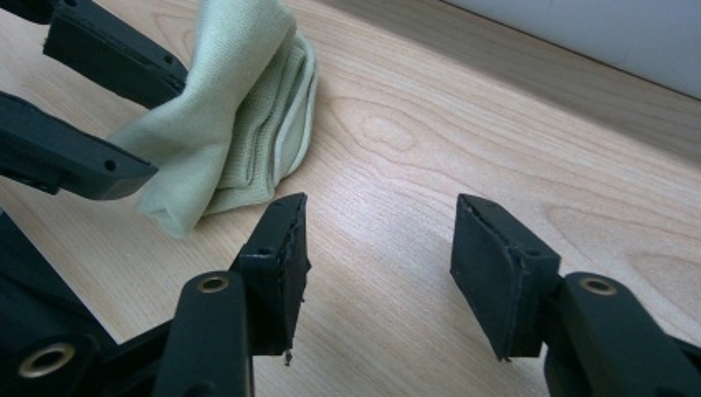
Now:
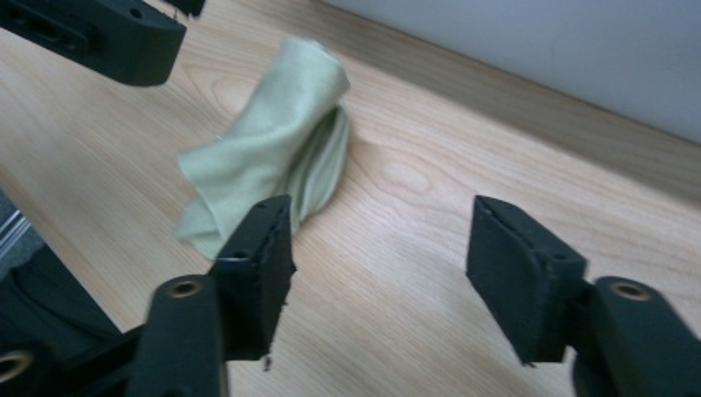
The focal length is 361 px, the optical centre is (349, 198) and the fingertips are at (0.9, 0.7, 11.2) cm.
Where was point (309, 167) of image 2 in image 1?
[279, 125]
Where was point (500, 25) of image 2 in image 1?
out of view
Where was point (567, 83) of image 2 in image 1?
[566, 33]
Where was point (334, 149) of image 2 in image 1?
[303, 103]
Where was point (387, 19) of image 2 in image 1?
out of view
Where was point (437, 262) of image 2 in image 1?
[419, 222]
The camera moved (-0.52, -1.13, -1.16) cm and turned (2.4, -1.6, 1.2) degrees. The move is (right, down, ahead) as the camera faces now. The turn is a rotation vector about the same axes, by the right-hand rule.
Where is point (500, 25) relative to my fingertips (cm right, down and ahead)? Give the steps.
In image 1: out of view, so can't triangulate
Depth ≈ 14.2 cm
Right of the camera = (x - centre x) * depth / focal length = (500 - 349) * 14.2 / 361 = 5.9 cm
Down from the camera = (y - centre y) * depth / focal length = (25 - 198) * 14.2 / 361 = -6.8 cm
From the fingertips = (right, down, depth) - fingertips = (5.9, -6.8, 14.2) - (0.9, 0.7, 11.2) = (5.0, -7.5, 3.0) cm
Between the fingers? no
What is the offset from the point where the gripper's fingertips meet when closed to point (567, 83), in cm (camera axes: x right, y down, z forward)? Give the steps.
In image 1: (566, 33)
Lens distortion: small
Without the rotation = (566, 33) rotated by (-2.4, 1.6, -1.2) degrees = (572, 44)
Parallax in y = 44 - 83 = -39 px
Pixels from centre = 44 - 198 = -154 px
Depth = (focal length * move down - pixels from centre * move ahead) / parallax = (361 * (-1.13) - (-154) * (-1.16)) / (-39) = (-407.93 - 178.64) / (-39) = -586.57 / (-39) = 15.0 cm
Right of the camera = (x - centre x) * depth / focal length = (567 - 349) * 15.0 / 361 = 9.1 cm
Down from the camera = (y - centre y) * depth / focal length = (83 - 198) * 15.0 / 361 = -4.8 cm
From the fingertips = (right, down, depth) - fingertips = (9.1, -4.8, 15.0) - (0.9, 0.7, 11.2) = (8.2, -5.5, 3.8) cm
Between the fingers? no
